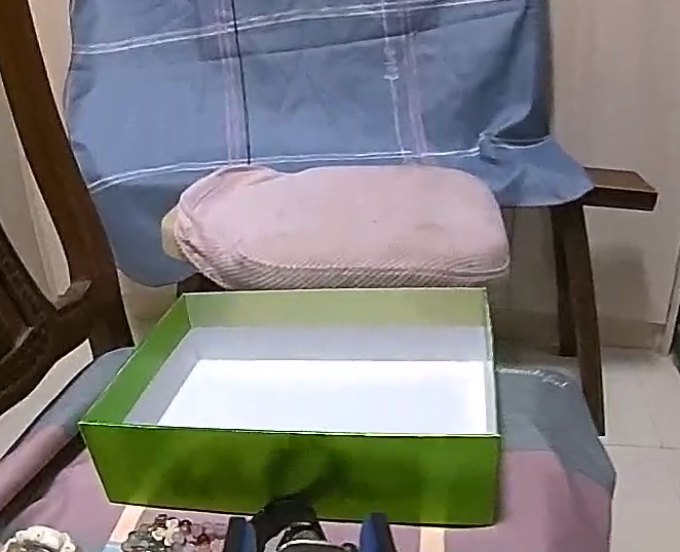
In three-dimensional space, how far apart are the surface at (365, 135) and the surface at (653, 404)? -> Looks like 0.800 m.
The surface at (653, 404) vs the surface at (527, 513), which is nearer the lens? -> The surface at (527, 513) is in front.
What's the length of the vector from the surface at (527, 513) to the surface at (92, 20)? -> Approximately 1.226 m.
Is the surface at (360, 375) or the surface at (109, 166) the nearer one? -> Closer: the surface at (360, 375)
